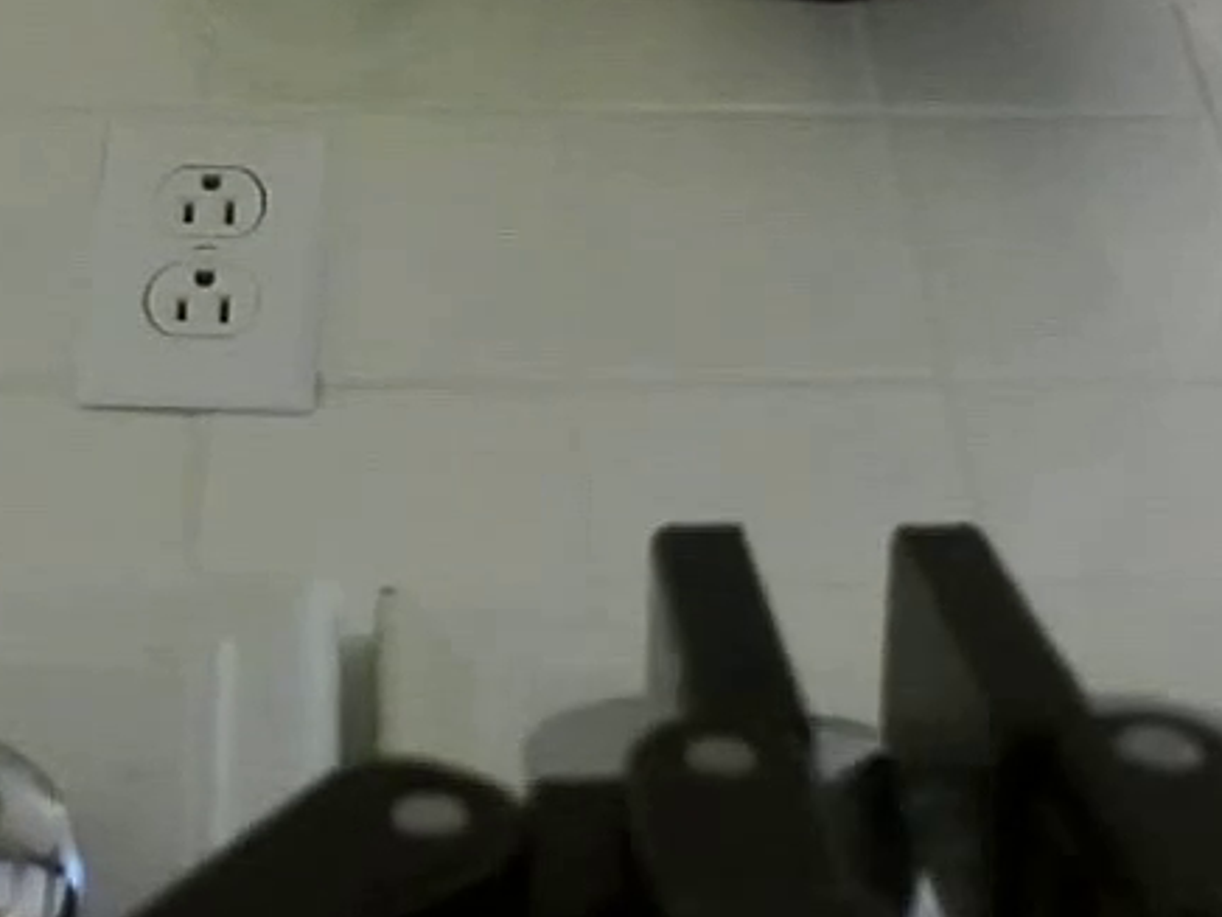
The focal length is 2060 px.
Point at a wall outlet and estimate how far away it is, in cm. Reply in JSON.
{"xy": [208, 220], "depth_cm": 63.2}
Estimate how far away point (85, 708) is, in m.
0.19
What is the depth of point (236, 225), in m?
0.63
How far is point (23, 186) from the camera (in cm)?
63.9
